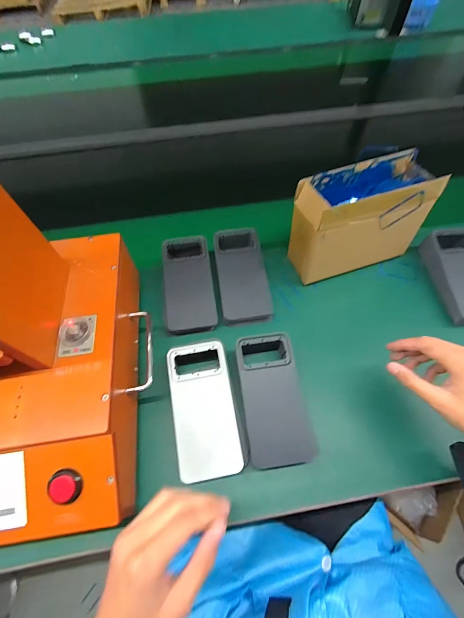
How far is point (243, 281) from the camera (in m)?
0.451
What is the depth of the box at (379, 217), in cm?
45.4
